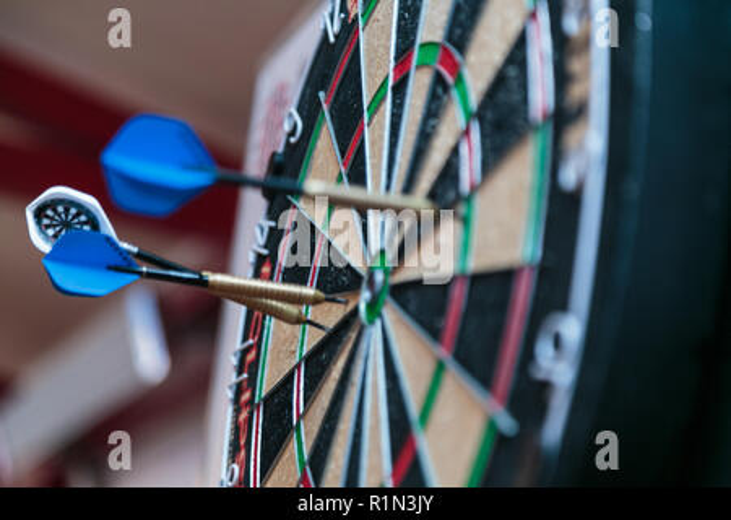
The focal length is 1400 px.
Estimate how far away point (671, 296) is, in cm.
48.3
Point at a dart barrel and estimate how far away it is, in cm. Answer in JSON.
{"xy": [262, 290], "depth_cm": 57.9}
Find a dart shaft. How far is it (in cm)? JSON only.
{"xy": [164, 275], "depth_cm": 57.8}
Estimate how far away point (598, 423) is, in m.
0.476
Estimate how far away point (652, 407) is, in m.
0.485
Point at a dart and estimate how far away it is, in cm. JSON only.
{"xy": [189, 169], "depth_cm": 58.0}
